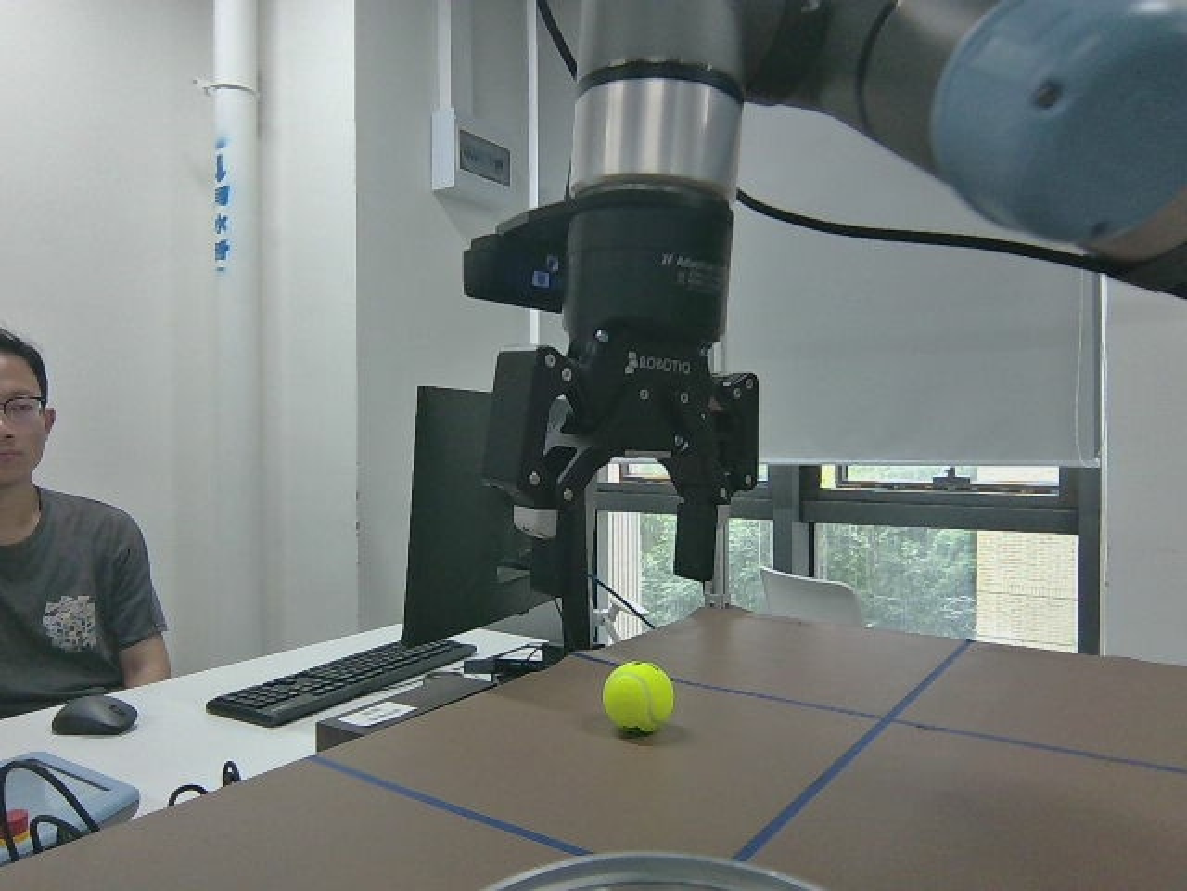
To fit around the ball, the fingers should spread 68 millimetres.
